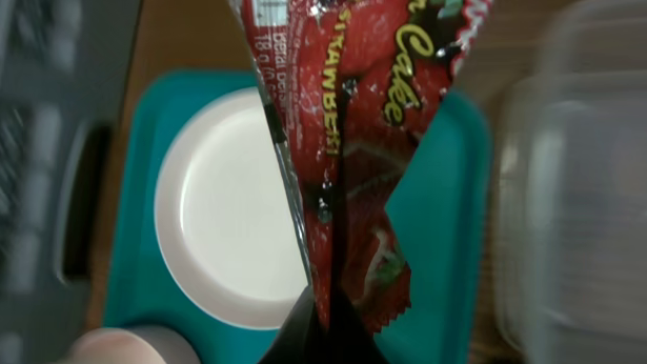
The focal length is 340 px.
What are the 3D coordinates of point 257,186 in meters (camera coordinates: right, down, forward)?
(-0.054, 0.004, 0.280)

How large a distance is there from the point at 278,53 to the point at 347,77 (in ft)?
0.056

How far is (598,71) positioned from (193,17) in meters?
0.328

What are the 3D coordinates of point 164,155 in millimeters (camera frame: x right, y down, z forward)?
(-145, -25, 311)

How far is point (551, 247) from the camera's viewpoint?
8.95 inches

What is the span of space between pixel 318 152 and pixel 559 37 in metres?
0.252

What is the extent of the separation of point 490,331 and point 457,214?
0.274 ft

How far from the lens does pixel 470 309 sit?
0.752ft

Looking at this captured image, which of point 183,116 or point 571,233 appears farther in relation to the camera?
point 183,116

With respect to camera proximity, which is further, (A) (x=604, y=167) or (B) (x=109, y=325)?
(B) (x=109, y=325)

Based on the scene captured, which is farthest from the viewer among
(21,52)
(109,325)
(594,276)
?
(109,325)

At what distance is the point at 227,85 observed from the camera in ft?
0.961

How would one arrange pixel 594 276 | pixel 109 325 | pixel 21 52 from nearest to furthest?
1. pixel 594 276
2. pixel 21 52
3. pixel 109 325

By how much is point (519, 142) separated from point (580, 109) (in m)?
0.043

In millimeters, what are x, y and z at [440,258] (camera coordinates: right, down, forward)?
(85, 55, 248)

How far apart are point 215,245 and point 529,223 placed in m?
0.238

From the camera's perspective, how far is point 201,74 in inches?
11.62

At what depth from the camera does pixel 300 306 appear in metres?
0.079

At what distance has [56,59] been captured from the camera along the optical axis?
28.1cm

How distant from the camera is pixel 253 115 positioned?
0.917 feet

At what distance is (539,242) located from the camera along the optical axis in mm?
229

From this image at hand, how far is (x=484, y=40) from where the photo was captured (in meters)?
0.251
